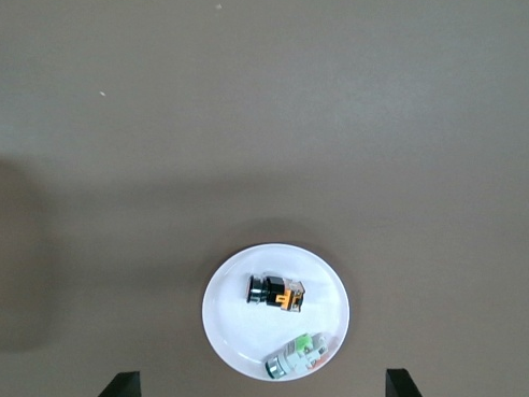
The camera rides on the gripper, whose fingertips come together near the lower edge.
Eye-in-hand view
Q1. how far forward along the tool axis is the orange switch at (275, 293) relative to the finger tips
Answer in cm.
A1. 32.5

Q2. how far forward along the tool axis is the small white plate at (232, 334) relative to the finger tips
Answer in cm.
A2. 36.7

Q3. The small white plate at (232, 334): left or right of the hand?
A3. left

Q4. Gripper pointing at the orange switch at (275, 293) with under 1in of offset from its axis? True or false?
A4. false

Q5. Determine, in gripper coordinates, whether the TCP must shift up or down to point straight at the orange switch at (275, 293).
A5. down

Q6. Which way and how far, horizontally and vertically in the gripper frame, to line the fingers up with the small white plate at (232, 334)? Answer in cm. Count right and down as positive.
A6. (-6.1, 12.3)

